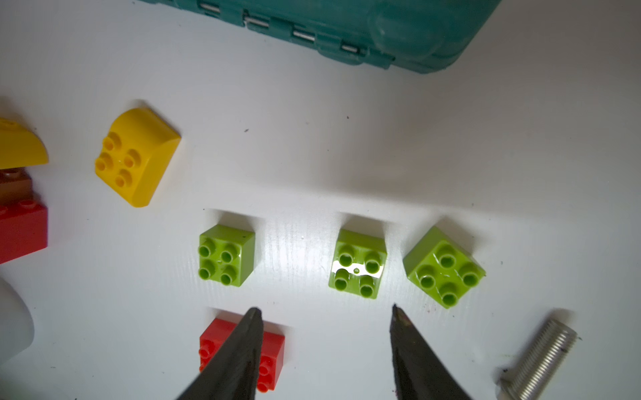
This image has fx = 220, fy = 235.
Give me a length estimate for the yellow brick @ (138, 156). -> 0.056 metres or so.
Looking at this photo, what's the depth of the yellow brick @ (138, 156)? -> 0.145 metres or so.
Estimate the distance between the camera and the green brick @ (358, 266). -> Close to 0.140 metres.
